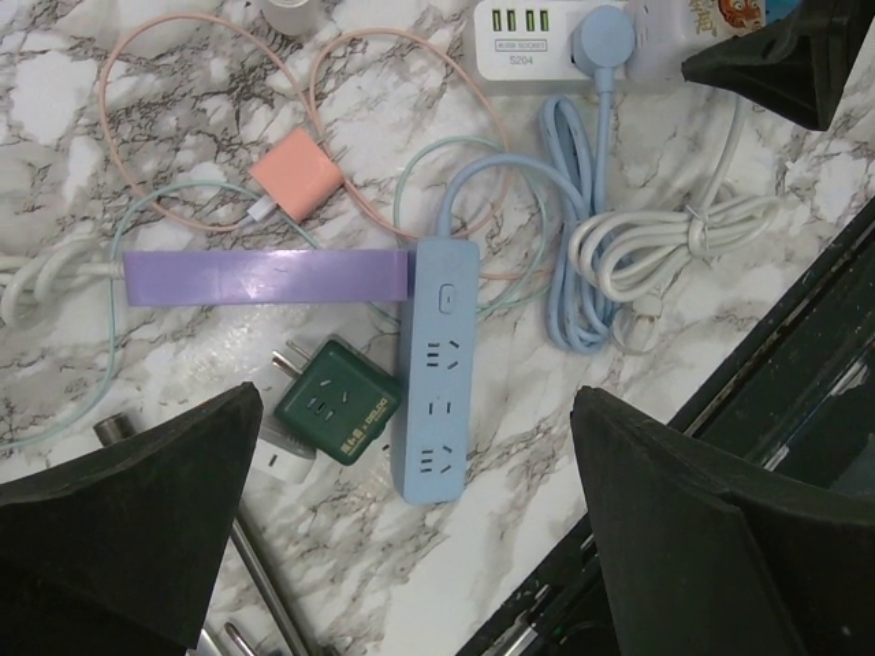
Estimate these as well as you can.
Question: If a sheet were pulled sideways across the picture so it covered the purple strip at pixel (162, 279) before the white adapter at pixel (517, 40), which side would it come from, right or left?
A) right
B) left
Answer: B

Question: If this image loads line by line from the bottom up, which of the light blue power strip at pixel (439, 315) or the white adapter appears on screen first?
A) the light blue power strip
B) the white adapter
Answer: A

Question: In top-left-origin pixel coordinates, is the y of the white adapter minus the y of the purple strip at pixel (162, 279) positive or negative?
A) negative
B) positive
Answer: A

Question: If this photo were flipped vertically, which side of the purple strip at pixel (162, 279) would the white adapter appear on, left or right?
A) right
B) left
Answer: A

